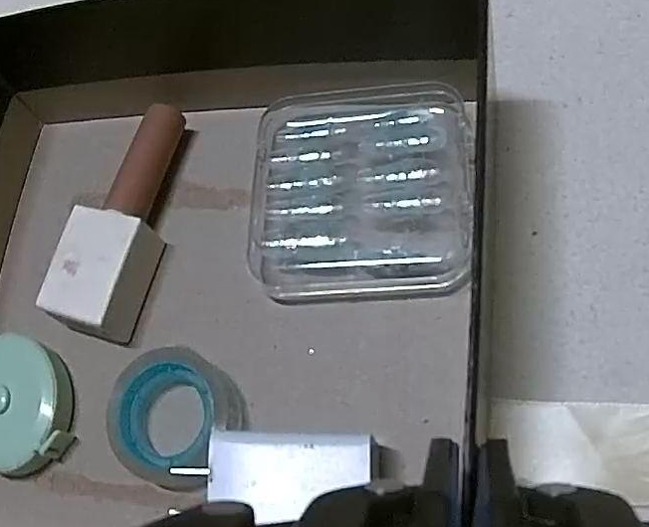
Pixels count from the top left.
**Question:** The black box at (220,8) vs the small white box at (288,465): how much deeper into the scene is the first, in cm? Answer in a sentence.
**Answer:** It's 3.5cm farther away.

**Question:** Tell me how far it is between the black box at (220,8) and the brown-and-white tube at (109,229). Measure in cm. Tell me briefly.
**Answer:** approx 8.3cm

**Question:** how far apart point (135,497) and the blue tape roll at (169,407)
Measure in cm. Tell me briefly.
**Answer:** Just about 3.3cm.

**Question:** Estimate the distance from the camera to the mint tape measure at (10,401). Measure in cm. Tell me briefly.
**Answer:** Roughly 24.5cm.

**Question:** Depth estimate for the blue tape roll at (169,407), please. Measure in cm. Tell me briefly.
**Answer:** 24.0cm from the camera.

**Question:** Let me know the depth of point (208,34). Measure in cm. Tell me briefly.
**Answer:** Roughly 24.8cm from the viewpoint.

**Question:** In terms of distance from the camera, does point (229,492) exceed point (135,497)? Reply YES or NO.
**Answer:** NO

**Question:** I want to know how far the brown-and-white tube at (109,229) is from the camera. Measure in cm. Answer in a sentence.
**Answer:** The camera is 25.0cm from the brown-and-white tube at (109,229).

